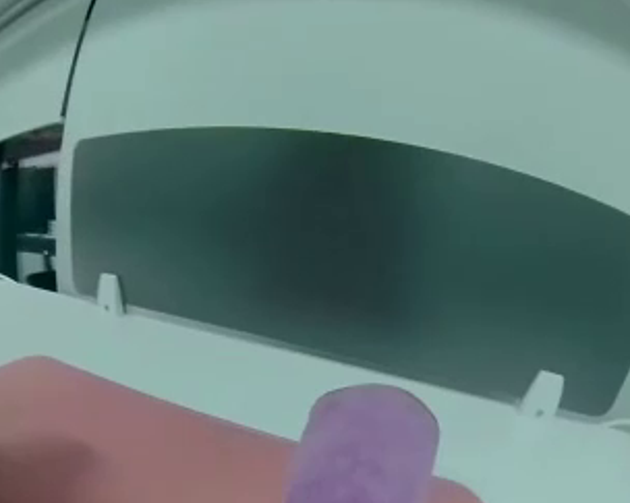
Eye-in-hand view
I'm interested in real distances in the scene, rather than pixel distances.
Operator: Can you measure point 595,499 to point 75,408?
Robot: The distance separating point 595,499 and point 75,408 is roughly 16.6 inches.
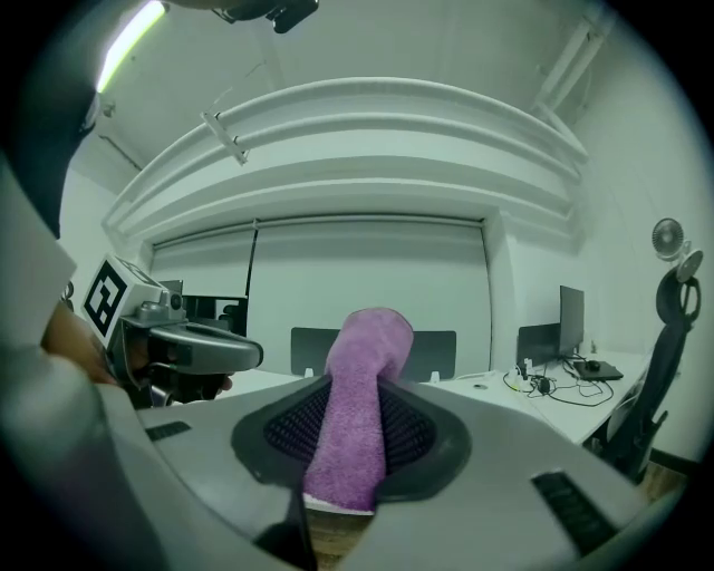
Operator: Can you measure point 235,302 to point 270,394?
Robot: The distance separating point 235,302 and point 270,394 is roughly 53.8 inches.
